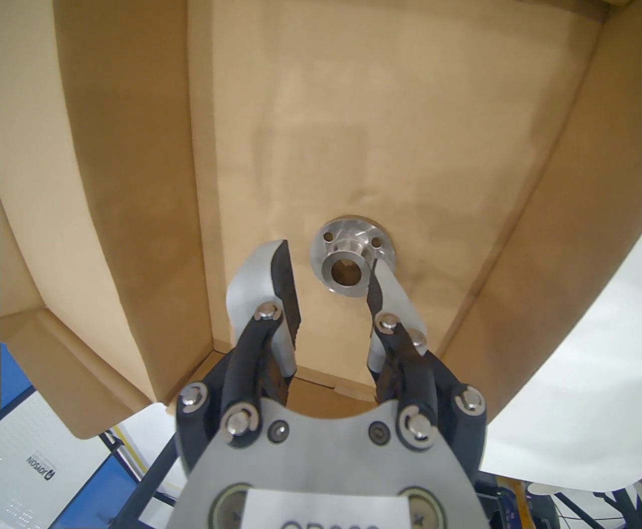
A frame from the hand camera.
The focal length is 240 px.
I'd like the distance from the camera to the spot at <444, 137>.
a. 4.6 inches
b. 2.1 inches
a
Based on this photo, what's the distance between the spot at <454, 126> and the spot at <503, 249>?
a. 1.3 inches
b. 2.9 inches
b
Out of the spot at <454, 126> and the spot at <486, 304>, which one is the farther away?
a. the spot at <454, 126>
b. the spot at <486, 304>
b
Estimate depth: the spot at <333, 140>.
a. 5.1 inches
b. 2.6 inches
a
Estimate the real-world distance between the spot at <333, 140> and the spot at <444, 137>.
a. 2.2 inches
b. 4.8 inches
a
